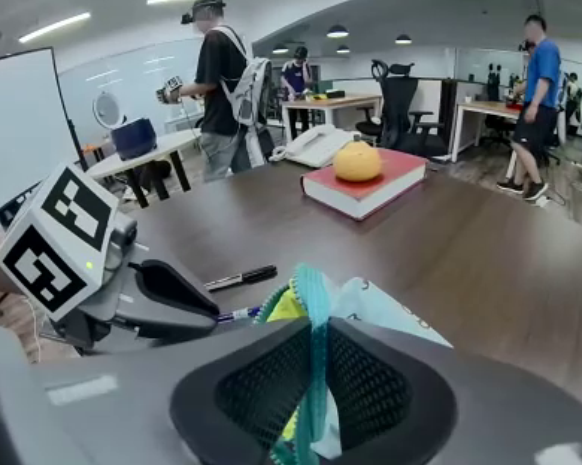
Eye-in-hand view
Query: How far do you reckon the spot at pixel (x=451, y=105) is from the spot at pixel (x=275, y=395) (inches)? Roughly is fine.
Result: Around 113 inches.
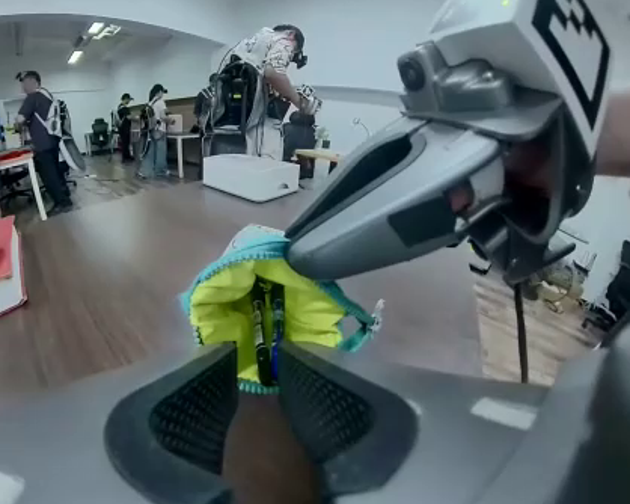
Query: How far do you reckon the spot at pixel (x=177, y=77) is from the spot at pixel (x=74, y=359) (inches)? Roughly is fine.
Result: Around 197 inches.
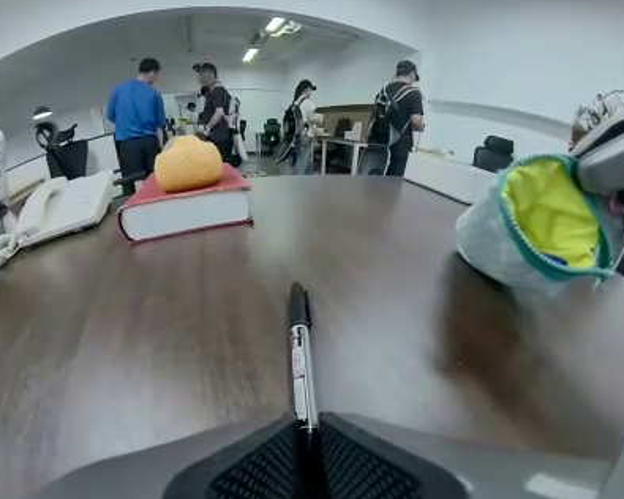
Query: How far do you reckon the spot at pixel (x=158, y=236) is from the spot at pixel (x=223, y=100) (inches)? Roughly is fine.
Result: Around 120 inches.
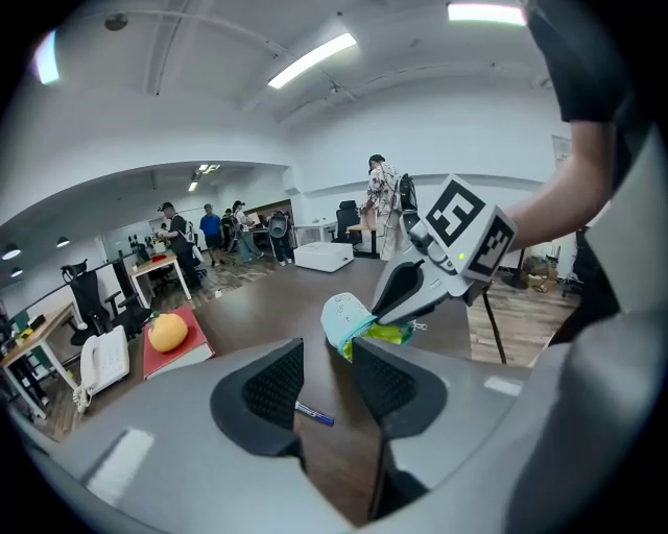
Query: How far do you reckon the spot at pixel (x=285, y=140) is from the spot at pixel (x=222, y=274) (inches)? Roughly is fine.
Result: Around 137 inches.
